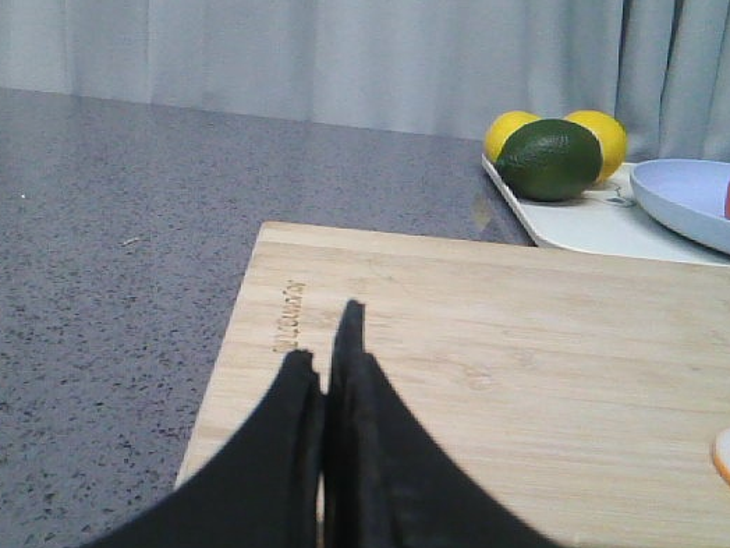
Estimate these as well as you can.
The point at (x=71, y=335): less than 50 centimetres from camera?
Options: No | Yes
Yes

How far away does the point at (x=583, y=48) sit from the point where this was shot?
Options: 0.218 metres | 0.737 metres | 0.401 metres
0.737 metres

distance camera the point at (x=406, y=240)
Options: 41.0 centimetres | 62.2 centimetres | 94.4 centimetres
41.0 centimetres

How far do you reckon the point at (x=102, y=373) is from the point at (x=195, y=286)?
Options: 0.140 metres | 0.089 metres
0.089 metres

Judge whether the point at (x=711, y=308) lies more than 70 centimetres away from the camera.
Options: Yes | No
No

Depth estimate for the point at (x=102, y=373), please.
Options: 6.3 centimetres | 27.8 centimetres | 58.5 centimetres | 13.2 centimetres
27.8 centimetres

